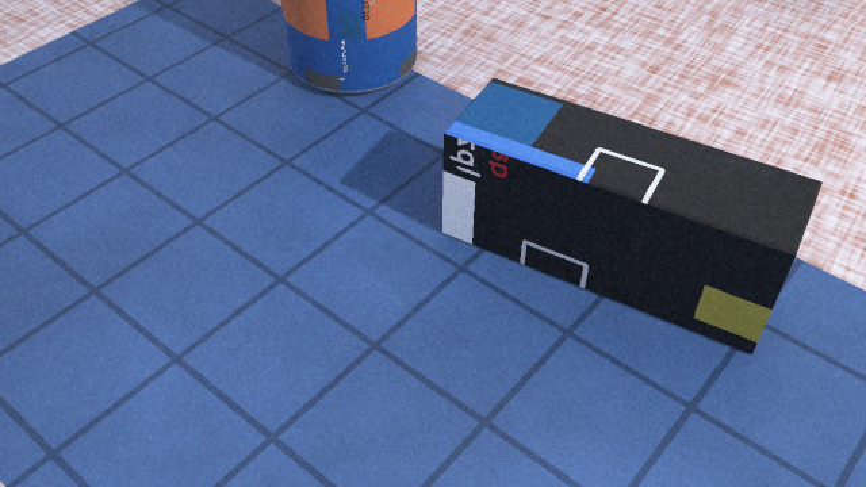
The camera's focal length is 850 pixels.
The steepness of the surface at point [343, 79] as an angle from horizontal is 90°.
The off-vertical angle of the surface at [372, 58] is 0°.
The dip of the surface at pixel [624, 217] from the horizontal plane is 90°.
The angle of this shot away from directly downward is 45°.
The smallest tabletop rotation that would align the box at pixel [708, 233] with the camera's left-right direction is 29°.
